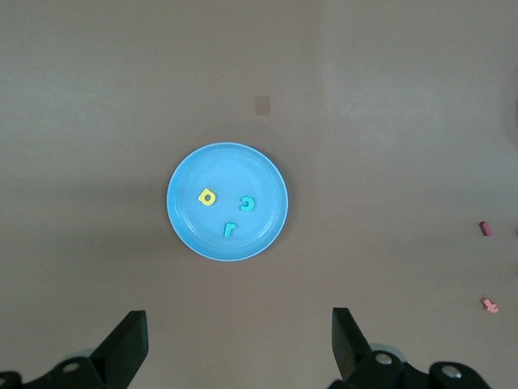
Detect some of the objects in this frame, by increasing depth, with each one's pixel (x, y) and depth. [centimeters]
yellow letter: [207, 197], 53.0 cm
teal letter: [248, 205], 53.0 cm
blue plate: [226, 201], 53.3 cm
teal letter: [230, 226], 53.7 cm

